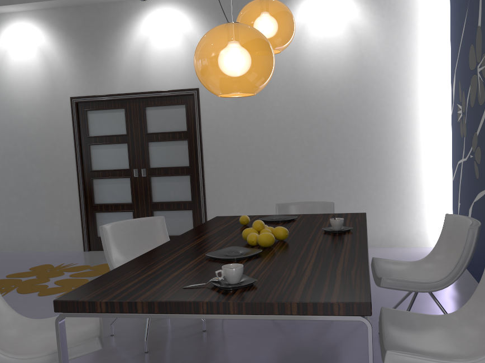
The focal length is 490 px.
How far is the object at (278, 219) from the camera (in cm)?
343.4
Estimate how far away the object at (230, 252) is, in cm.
237.1
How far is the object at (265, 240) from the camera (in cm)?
252.1
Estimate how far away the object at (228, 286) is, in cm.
186.5
